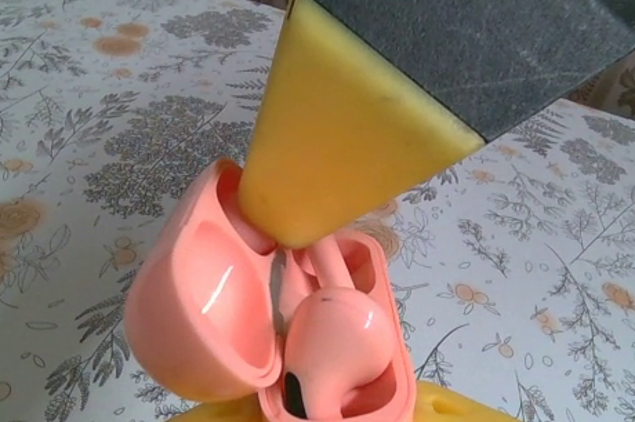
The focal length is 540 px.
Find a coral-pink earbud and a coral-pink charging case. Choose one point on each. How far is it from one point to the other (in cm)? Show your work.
Coral-pink earbud: pixel (341, 333), depth ≈ 6.8 cm
Coral-pink charging case: pixel (200, 310), depth ≈ 6.0 cm
Gap in the image plane ≈ 1.6 cm
Depth gap = 6.8 − 6.0 = 0.8 cm
Distance = √(gap in the image plane² + depth gap²) = √(1.6² + 0.8²) = 1.8 cm
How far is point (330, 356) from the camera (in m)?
0.068
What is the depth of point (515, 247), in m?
0.357
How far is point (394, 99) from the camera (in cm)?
7.8
